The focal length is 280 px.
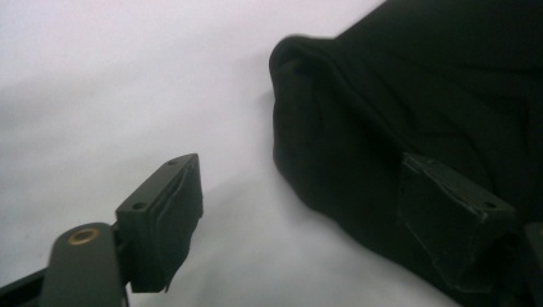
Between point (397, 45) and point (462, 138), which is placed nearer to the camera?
point (462, 138)

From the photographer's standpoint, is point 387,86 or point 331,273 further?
point 387,86

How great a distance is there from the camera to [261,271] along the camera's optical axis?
0.376 ft

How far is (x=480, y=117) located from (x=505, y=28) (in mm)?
77

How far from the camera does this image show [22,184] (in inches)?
4.53

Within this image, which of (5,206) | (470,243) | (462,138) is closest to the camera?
(470,243)

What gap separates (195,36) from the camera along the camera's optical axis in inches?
6.02

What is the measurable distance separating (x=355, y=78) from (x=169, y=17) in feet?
0.36

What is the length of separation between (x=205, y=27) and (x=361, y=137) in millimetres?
105

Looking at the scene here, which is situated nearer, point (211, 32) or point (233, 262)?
point (233, 262)

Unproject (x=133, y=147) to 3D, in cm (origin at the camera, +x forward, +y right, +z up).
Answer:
(12.7, -6.3, 0.3)

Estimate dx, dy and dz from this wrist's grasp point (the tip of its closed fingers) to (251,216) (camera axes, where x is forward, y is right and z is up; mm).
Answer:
(8, -18, -20)

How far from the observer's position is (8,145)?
0.12 m

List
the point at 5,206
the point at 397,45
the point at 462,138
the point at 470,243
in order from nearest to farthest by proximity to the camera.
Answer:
the point at 470,243, the point at 5,206, the point at 462,138, the point at 397,45

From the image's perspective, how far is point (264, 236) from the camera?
120 millimetres

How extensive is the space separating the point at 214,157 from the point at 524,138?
0.17 meters

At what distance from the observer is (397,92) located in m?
0.16

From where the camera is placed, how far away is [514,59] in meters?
0.18

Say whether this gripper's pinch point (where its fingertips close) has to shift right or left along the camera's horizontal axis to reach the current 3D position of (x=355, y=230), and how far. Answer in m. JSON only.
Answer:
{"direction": "right", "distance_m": 0.026}

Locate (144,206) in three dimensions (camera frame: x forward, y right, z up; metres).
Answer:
(0.066, -0.030, -0.013)

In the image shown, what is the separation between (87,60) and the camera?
5.50 inches

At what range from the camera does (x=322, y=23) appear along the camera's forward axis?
0.548 feet

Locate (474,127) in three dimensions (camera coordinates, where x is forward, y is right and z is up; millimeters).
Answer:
(151, 111, 15)

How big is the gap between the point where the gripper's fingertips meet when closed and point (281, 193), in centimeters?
1.8

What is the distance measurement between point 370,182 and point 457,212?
4.8cm

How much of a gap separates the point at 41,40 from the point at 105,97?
49 mm

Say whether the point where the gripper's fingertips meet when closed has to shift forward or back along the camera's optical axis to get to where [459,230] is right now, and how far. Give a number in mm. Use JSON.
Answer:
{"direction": "back", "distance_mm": 44}
